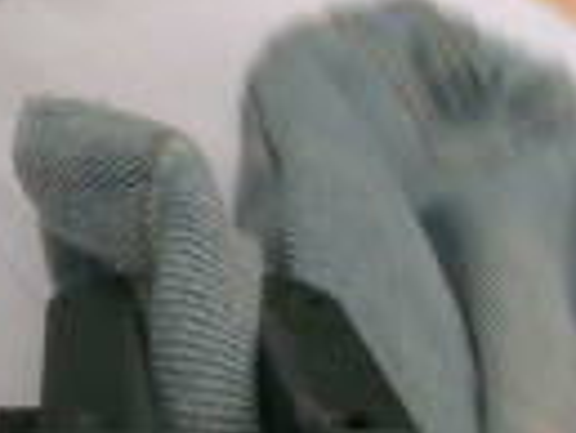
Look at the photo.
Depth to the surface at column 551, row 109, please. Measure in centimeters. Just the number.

26.9

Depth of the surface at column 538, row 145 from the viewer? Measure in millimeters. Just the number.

262

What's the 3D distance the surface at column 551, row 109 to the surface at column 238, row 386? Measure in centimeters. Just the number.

19.4

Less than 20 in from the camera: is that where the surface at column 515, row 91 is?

Yes

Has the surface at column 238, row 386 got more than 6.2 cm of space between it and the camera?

Yes

